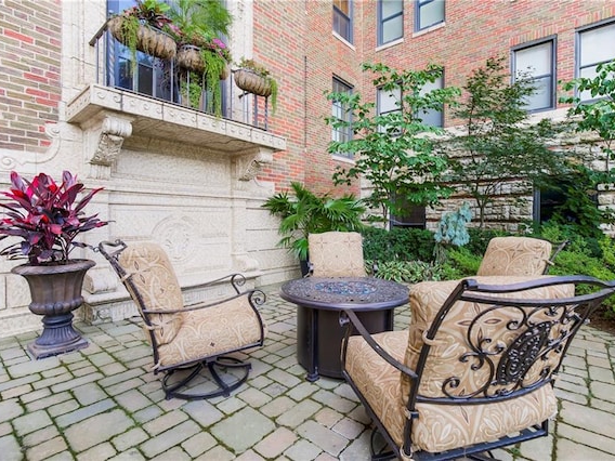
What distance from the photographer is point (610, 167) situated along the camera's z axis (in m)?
5.56

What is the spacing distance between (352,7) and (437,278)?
8.06 m

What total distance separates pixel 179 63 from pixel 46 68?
4.52 ft

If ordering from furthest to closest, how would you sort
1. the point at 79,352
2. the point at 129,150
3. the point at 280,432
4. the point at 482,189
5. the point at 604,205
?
the point at 482,189
the point at 604,205
the point at 129,150
the point at 79,352
the point at 280,432

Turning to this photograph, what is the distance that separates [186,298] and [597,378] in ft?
14.4

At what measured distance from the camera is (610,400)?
2025 millimetres

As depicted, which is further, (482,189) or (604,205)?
(482,189)

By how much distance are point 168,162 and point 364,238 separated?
12.4 feet

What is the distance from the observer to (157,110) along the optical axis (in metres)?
3.52

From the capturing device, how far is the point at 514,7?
6.71 metres

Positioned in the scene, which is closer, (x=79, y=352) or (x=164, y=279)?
(x=164, y=279)

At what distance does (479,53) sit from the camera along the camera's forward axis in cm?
717

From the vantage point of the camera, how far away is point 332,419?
1.87 meters

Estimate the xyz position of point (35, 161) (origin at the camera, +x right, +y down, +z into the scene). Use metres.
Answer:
(-2.90, -0.73, 3.37)

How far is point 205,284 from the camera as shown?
13.8 ft

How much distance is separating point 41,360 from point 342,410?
2595 mm

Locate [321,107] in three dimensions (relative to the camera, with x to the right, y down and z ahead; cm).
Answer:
(34, -300, 752)

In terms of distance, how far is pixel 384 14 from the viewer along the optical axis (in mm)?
8836

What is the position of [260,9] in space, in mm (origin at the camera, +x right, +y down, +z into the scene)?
(-791, -3762, 5269)

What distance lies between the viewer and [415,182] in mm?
5970

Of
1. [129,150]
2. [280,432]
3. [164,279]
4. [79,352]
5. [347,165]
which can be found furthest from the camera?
[347,165]

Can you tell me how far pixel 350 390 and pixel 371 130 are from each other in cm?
445

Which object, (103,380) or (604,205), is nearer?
(103,380)
